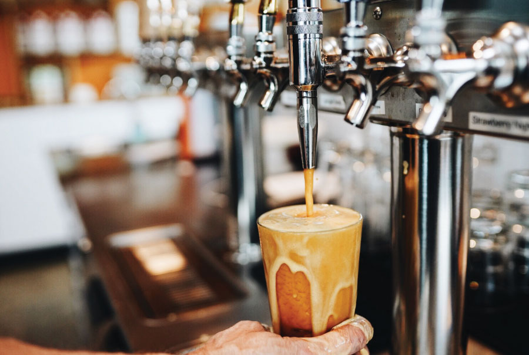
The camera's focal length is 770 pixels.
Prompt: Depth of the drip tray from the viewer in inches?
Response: The depth is 39.6 inches.

